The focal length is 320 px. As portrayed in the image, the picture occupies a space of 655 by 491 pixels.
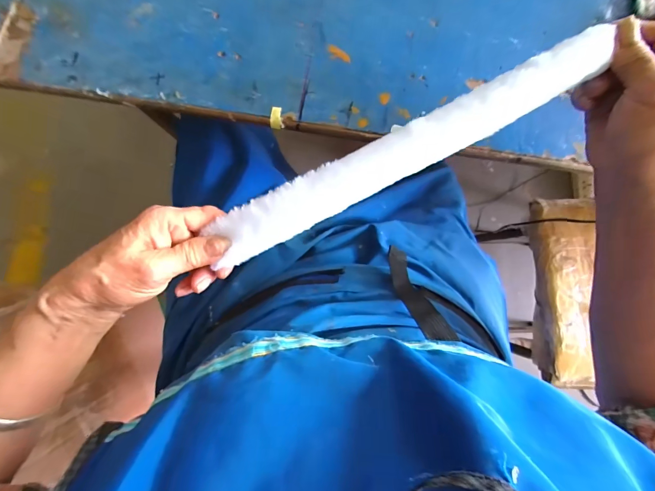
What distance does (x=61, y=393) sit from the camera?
0.774 ft

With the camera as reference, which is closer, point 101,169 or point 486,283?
point 486,283

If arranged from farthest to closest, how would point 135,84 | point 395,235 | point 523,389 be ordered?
point 395,235, point 135,84, point 523,389

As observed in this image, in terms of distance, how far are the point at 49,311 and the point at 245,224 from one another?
0.136 m

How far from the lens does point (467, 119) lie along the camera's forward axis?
22.4 cm

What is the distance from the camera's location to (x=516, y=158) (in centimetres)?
30.7

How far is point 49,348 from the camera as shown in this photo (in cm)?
21.2

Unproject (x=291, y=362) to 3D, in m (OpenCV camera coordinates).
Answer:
(-0.020, 0.066, 0.178)

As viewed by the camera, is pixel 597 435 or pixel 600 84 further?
pixel 600 84

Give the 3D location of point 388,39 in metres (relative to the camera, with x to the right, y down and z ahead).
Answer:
(0.058, -0.195, 0.300)

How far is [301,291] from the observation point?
287mm

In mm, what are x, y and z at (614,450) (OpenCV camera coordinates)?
(136, 98, 151)

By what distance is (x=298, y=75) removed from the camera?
0.299 metres

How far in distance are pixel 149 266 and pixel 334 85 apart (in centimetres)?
22.6

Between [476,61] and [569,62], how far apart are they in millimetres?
106

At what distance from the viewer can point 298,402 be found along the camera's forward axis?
0.160m

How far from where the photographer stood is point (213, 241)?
234 mm

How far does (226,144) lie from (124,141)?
0.853 metres

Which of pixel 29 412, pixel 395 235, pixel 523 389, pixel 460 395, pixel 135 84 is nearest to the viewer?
pixel 460 395

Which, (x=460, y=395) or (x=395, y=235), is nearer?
(x=460, y=395)

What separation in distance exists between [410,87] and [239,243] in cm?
21.9

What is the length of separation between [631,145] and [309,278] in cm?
26.7

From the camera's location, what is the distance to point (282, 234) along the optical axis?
0.793ft
